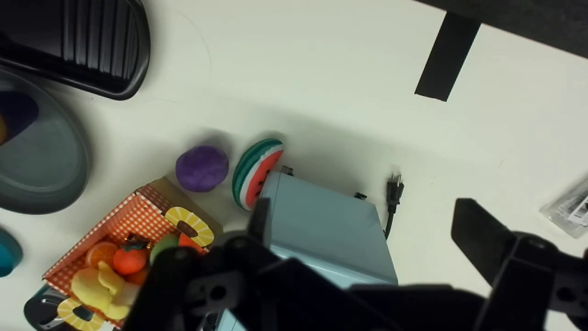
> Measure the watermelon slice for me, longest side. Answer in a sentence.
It measures roughly 0.119 m.
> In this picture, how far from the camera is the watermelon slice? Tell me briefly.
About 0.514 m from the camera.
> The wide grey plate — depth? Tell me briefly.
Depth: 0.565 m.
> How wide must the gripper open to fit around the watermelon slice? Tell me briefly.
Roughly 0.047 m.
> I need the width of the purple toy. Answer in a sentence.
It's about 0.080 m across.
